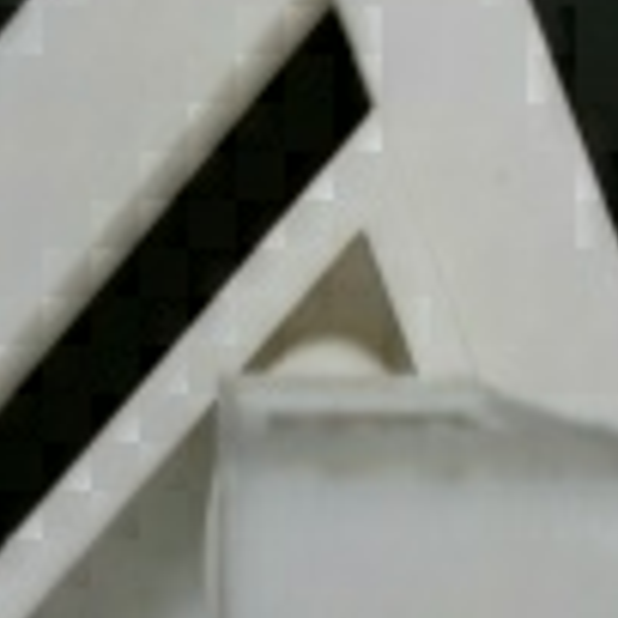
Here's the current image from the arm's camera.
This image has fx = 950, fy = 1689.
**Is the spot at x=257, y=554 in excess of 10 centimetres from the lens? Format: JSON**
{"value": false}

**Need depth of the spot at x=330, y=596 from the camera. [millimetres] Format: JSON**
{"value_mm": 60}

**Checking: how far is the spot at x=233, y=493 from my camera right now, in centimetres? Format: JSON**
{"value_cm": 6.0}

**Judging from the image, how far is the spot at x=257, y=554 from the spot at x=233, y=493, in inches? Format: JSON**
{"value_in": 0.1}

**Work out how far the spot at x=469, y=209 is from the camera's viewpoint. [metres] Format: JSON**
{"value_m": 0.125}

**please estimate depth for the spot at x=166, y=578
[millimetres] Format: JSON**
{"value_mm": 157}

